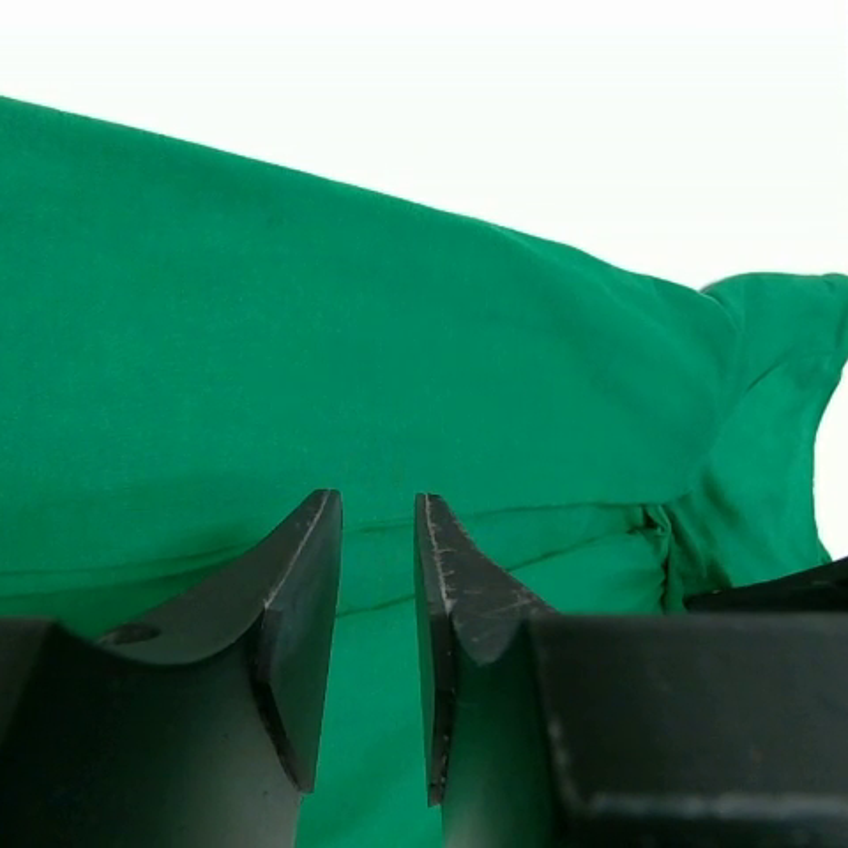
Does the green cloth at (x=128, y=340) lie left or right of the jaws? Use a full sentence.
Relative to my fingers, the green cloth at (x=128, y=340) is on my left.

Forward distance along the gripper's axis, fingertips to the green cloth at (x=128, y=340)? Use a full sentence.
In the gripper's forward direction, the gap from the tips to the green cloth at (x=128, y=340) measures 39 millimeters.

